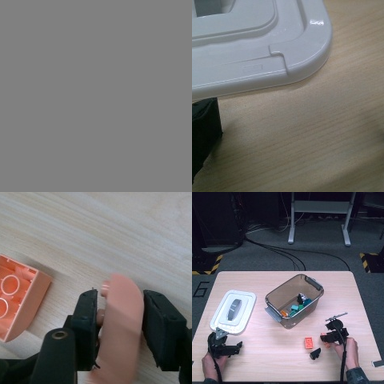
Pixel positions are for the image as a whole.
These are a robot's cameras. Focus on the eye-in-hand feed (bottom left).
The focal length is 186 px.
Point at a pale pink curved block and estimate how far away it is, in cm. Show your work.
Pixel: (118, 331)
Opposite edges: (101, 333), (140, 339)
Apparent size = sqrt((140 - 101)**2 + (339 - 333)**2) = 39 px
True size ~ 1.8 cm
Distance = focal length * true size / apparent size = 186 * 1.8 / 39 = 8.6 cm
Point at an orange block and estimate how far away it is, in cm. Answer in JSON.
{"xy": [7, 299], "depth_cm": 11.9}
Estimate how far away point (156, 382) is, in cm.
11.5
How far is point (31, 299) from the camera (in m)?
0.117
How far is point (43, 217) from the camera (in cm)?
14.6
